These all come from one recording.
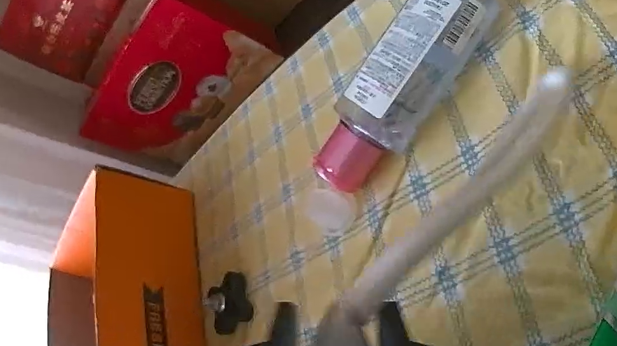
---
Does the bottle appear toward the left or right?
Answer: Right.
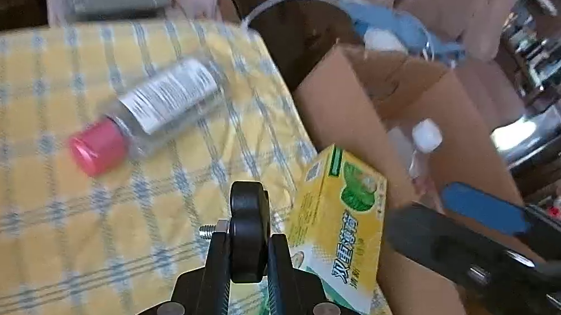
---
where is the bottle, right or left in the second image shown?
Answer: Left.
